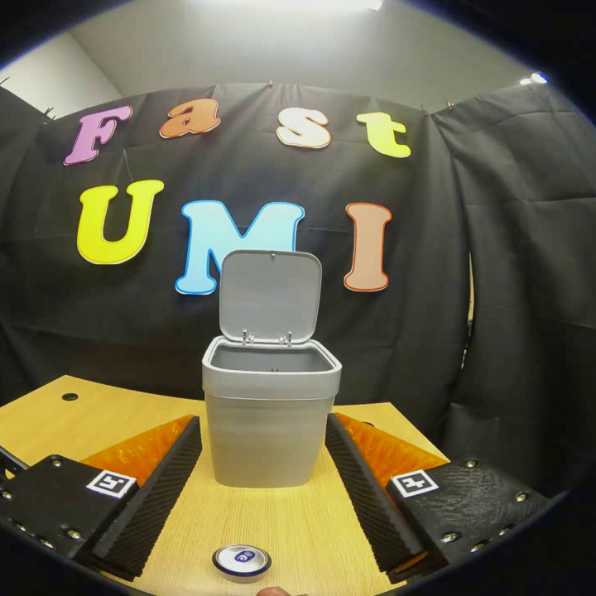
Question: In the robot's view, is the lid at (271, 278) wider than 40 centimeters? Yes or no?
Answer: no

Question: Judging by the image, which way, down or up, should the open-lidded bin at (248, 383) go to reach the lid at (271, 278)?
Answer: up

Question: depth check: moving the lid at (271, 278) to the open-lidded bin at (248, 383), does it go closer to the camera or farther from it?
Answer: closer

